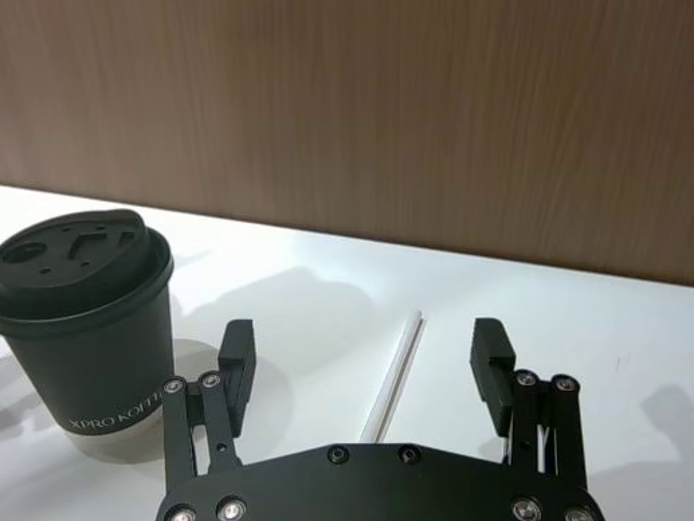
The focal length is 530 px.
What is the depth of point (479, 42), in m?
0.36
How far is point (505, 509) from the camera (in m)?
0.10
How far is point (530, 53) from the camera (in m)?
0.35
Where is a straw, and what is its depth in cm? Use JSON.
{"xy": [391, 377], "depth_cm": 32.1}
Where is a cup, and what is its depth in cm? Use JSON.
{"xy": [86, 316], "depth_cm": 22.5}
